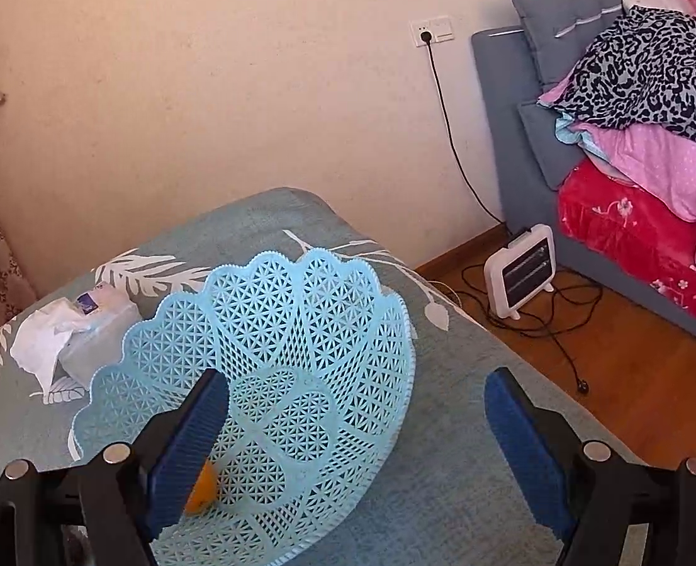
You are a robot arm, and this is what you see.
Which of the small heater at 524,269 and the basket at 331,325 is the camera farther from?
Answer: I think the small heater.
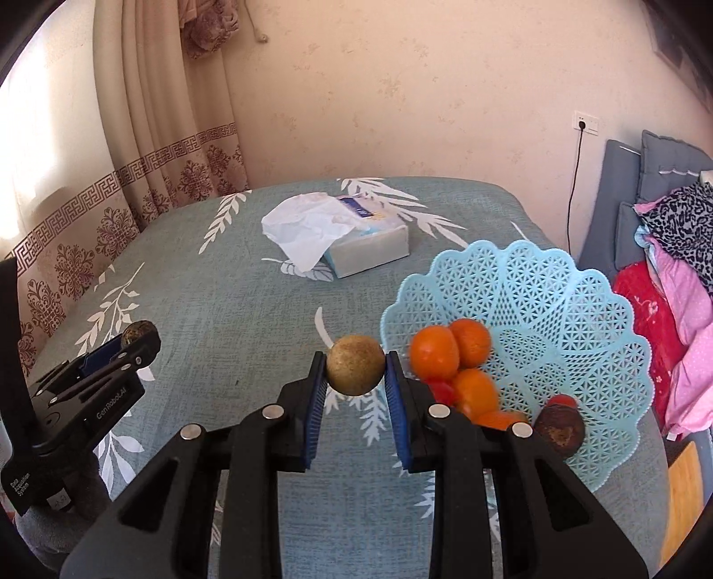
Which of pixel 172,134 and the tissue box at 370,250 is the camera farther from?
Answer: I think pixel 172,134.
